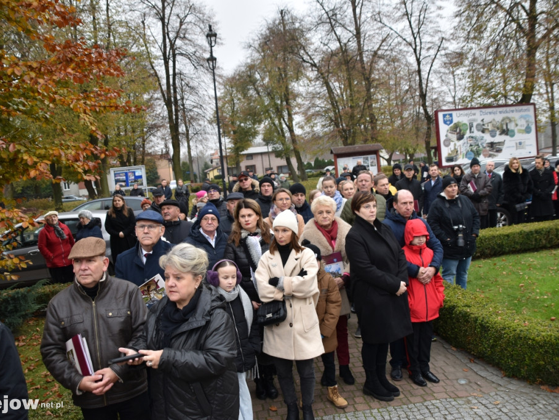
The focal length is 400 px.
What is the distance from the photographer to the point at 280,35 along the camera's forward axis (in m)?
27.4

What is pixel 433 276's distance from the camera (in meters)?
4.66

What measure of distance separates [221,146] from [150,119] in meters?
10.6

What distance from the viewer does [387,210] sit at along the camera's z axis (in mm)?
5543

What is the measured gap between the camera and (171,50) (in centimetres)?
2530

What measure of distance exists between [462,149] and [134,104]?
1246 cm

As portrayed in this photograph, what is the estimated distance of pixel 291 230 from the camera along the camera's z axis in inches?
149

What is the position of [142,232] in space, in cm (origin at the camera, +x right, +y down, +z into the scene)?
(-141, 23, 403)

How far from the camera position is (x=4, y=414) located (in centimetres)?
232

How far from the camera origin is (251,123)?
3784 cm

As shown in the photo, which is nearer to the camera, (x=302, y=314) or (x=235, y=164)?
(x=302, y=314)

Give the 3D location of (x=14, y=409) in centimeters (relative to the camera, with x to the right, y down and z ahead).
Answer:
(-161, 121, 236)

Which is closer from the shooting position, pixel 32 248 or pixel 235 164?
pixel 32 248

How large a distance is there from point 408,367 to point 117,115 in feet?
57.5

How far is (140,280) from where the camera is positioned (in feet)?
13.3

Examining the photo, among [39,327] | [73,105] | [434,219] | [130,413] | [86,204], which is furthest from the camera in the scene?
[86,204]

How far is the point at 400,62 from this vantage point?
2464 centimetres

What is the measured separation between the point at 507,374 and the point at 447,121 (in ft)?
39.3

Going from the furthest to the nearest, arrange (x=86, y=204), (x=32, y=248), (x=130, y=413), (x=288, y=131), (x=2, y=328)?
(x=288, y=131)
(x=86, y=204)
(x=32, y=248)
(x=130, y=413)
(x=2, y=328)

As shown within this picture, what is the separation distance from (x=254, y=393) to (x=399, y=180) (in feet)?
24.0

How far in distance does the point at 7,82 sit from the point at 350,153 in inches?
574

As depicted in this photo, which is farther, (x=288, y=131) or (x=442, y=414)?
(x=288, y=131)

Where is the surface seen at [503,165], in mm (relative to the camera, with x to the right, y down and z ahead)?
(8210, -1616, 14836)
